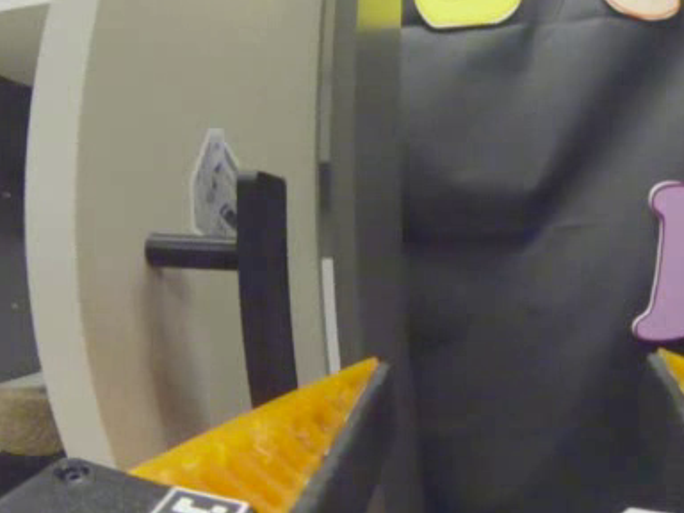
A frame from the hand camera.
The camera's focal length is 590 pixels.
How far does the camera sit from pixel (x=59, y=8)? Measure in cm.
Approximately 12.2cm.
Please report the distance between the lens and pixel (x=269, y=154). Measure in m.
Estimated at 0.263m.
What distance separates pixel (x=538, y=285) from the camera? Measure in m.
0.830m.
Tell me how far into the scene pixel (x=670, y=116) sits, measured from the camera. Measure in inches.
Depth: 29.5in.
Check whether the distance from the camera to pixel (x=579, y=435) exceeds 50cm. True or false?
true
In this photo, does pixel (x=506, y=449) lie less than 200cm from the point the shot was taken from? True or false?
true
